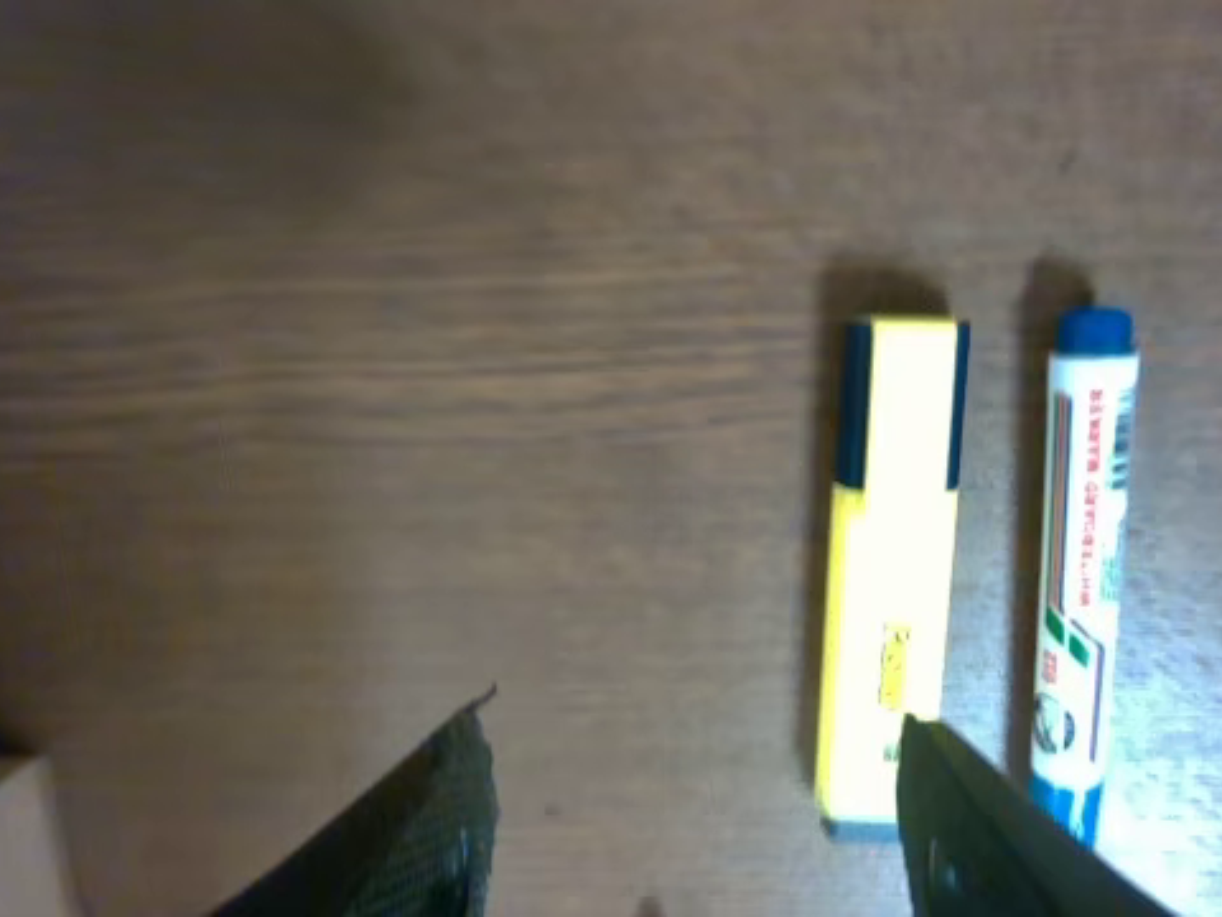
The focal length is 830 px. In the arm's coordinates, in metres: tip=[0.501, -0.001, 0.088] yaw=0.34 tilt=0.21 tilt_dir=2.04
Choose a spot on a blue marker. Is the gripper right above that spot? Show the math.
Blue marker: pixel (1095, 352)
Going straight down, the gripper lands at: (713, 526)
Error right in the image ≈ 0.073 m
Error up in the image ≈ 0.040 m
Image right, in the arm's axes = (cos(yaw), sin(yaw)) = (cos(0.34), sin(0.34)) = (0.943, 0.333)
Image up, in the arm's axes = (-sin(yaw), cos(yaw)) = (-0.333, 0.943)
Move = error right · image right + error up · image up = 0.073 · (0.943, 0.333) + 0.040 · (-0.333, 0.943) = (0.056, 0.062) m
Target = tip + move = (0.501, -0.001) + (0.056, 0.062) = (0.557, 0.061) m
Length of the move = √(0.056² + 0.062²) = 0.084 m
Lined up (within 0.02 m)? 0.084 ≥ 0.02, so no
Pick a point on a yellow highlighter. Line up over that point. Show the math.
Yellow highlighter: pixel (897, 462)
Going straight down, the gripper lands at: (713, 526)
Error right in the image ≈ 0.036 m
Error up in the image ≈ 0.018 m
Image right, in the arm's axes = (cos(yaw), sin(yaw)) = (cos(0.34), sin(0.34)) = (0.943, 0.333)
Image up, in the arm's axes = (-sin(yaw), cos(yaw)) = (-0.333, 0.943)
Move = error right · image right + error up · image up = 0.036 · (0.943, 0.333) + 0.018 · (-0.333, 0.943) = (0.028, 0.029) m
Target = tip + move = (0.501, -0.001) + (0.028, 0.029) = (0.529, 0.028) m
Length of the move = √(0.028² + 0.029²) = 0.040 m
Lined up to begin with (within 0.02 m)? 0.040 ≥ 0.02, so no
